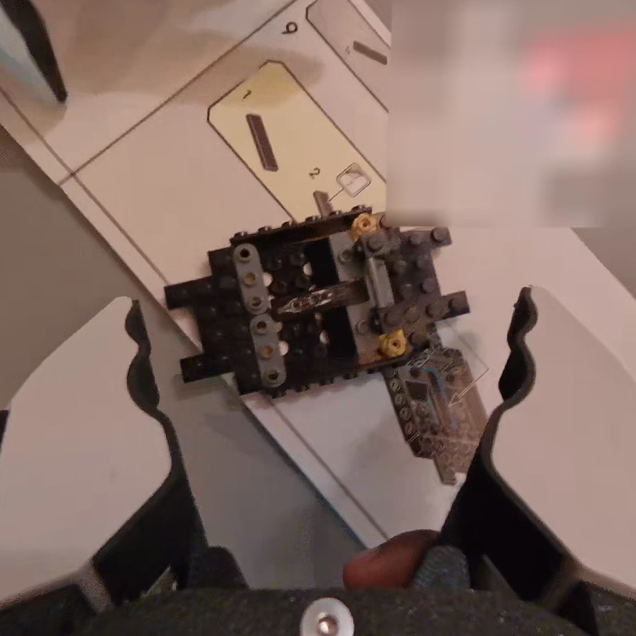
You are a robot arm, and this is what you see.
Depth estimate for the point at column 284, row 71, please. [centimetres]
16.5
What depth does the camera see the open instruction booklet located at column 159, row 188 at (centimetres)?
16.2
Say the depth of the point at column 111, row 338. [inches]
4.1
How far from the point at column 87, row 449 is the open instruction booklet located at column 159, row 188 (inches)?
4.3
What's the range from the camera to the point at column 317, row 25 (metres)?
0.166
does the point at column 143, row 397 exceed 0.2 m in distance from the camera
no
